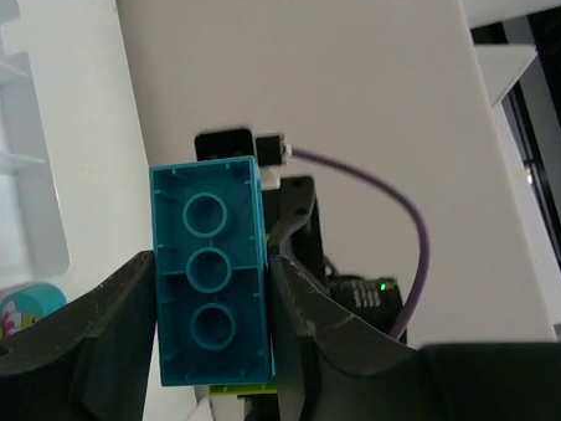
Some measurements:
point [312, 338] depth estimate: 82 mm.
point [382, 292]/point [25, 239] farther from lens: Point [25, 239].
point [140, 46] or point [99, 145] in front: Point [99, 145].
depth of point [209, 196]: 138 mm.
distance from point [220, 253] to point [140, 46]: 788 mm.
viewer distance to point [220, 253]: 134 mm.
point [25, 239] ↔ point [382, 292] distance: 301 mm.
